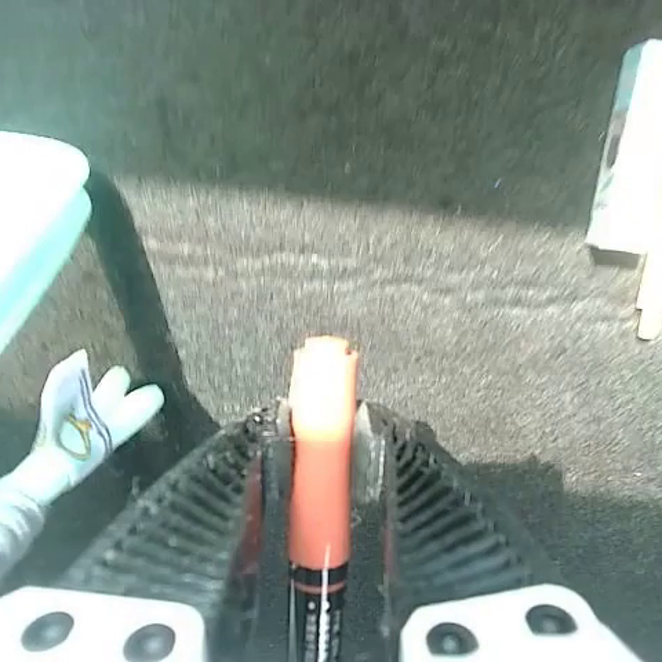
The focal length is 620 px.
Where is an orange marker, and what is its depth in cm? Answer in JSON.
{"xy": [324, 364], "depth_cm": 13.0}
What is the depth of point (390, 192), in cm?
21.6
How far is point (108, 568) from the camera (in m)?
0.09
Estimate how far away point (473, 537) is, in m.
0.09
